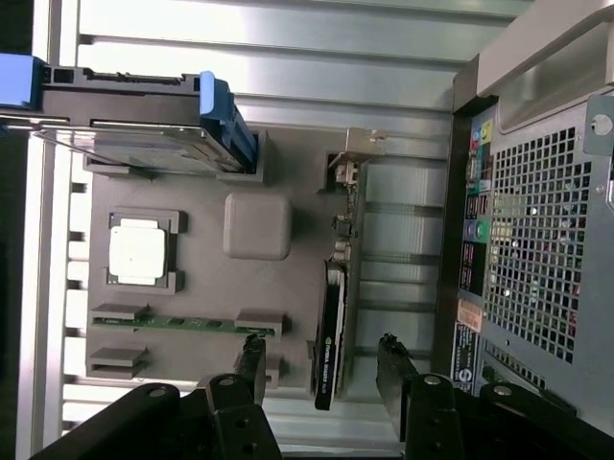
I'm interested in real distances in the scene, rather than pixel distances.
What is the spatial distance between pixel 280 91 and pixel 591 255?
0.782ft

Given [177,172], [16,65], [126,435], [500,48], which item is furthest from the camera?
[177,172]

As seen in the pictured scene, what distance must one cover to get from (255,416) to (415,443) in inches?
1.38

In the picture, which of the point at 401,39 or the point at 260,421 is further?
the point at 401,39

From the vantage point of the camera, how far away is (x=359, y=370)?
31.5cm

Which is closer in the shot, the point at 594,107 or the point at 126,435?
the point at 126,435

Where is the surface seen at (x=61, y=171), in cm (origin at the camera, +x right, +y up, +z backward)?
(-20.0, 5.2, -30.6)

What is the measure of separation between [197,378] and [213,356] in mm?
23

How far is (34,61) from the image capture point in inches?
5.79

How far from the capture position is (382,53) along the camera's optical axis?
0.992ft

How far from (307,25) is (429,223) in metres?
0.189

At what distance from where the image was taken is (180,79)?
0.152 metres

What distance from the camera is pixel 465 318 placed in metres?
0.278

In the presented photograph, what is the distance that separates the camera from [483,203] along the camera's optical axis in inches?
10.50

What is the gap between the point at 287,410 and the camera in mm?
314

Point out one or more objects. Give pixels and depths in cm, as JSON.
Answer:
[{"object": "gpu", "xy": [331, 306], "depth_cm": 22.9}]

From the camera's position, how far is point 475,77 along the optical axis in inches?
10.04

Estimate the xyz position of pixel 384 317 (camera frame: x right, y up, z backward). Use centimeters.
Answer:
(6.5, -6.9, -31.3)
